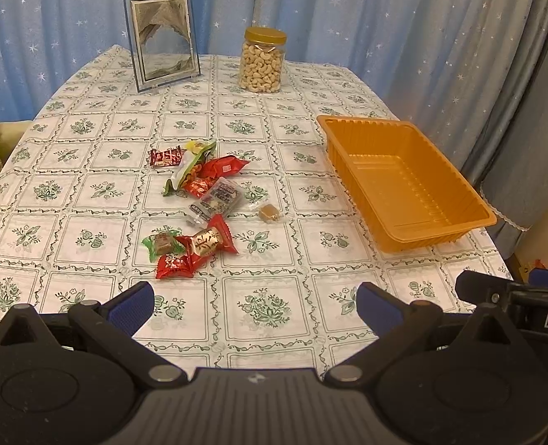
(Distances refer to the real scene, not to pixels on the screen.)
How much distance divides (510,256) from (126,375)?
1.757 meters

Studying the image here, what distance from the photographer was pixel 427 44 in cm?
85.2

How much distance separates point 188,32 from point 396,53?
2.524 ft

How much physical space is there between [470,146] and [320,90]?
3.192ft

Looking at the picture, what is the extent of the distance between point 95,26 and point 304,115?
2.340 ft

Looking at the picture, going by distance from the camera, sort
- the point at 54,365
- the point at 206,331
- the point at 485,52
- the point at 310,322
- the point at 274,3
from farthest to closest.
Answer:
the point at 485,52 → the point at 274,3 → the point at 310,322 → the point at 206,331 → the point at 54,365

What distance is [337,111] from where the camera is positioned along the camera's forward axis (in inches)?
25.14

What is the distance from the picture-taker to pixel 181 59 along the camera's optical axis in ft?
1.969

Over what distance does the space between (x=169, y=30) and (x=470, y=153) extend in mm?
1405

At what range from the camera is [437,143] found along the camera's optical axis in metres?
1.311

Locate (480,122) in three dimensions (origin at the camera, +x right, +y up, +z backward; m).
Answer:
(0.949, 0.439, -1.129)

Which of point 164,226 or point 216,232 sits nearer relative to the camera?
point 216,232

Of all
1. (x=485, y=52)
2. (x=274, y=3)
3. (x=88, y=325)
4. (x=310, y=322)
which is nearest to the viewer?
(x=88, y=325)

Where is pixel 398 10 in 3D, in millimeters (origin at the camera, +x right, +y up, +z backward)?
(444, 725, -823)

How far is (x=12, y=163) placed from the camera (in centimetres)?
37.7

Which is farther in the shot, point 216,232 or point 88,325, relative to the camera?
point 216,232

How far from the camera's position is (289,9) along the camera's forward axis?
0.805 metres

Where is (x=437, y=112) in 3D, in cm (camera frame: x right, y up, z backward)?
(75.2, 48.9, -120.1)

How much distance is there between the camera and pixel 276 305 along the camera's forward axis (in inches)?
12.29

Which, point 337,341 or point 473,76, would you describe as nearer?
point 337,341

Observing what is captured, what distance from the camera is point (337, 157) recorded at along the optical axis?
460mm

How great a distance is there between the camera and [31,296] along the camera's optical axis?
0.828ft

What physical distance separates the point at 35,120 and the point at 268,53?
0.510 meters
